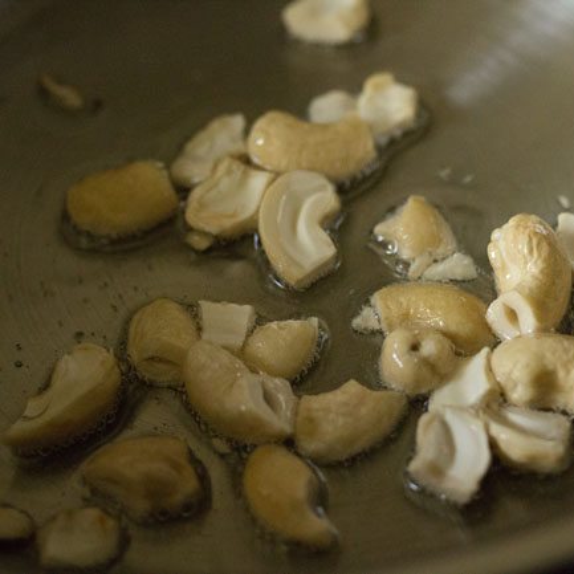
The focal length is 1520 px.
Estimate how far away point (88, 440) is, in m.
0.238
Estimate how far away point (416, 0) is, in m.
0.313
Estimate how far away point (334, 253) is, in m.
0.263
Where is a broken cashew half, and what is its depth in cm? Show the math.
Pixel: (312, 145)
Edge pixels: (248, 139), (375, 151)
Size in the image = √((375 - 248)² + (151 - 139)²) = 128 px
Physical size ≈ 2.3 cm
Distance from the camera = focal length · physical size / size in the image = 1520 · 2.3 / 128 = 27.3 cm
